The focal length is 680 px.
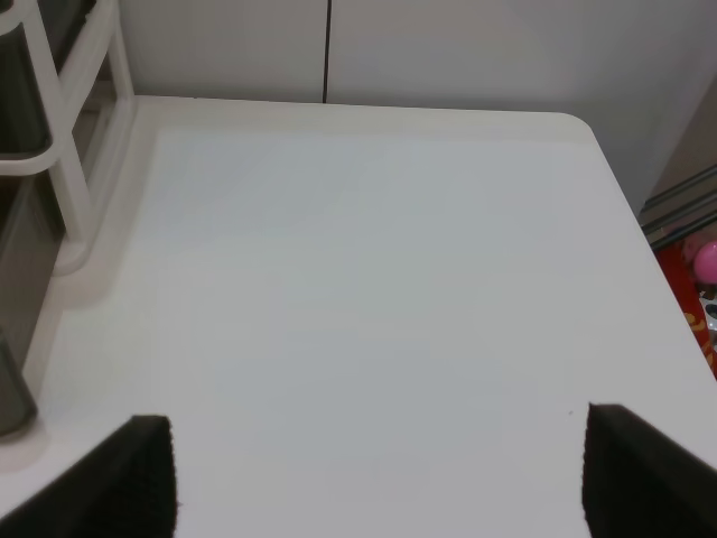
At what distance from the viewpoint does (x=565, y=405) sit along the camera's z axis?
1.472ft

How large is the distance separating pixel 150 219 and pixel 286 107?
190mm

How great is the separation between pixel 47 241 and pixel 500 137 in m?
0.405

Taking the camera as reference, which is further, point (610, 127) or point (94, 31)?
point (610, 127)

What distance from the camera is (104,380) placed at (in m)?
0.427

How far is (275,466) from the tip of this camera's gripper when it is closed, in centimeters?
29.5

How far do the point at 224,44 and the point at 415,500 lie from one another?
0.438 m

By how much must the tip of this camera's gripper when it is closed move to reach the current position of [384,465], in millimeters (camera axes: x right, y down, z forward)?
(12, 86, 285)

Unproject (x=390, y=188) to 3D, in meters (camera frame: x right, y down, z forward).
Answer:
(0.025, -0.069, 0.581)

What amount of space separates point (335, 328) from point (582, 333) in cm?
17.7

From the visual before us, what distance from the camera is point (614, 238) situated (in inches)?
22.29

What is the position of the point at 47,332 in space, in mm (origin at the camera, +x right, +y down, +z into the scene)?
(-204, 41, 449)

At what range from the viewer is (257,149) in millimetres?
601

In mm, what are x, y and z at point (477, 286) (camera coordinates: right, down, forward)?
(88, 12, 513)

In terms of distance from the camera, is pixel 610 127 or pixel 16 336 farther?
pixel 610 127

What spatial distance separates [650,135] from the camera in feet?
2.438

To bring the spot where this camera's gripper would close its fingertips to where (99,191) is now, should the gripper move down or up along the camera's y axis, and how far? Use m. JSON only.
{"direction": "up", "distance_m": 0.090}

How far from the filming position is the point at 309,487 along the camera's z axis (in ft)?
1.286

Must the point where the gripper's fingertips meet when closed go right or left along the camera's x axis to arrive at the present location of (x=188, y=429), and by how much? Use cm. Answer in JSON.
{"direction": "left", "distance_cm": 10.5}

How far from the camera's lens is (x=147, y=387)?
1.401 ft

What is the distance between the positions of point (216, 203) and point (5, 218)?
6.33 inches

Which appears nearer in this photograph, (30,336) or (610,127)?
(30,336)

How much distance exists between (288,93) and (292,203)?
0.163 m

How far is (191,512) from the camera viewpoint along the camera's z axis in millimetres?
376

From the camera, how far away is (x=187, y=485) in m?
0.385
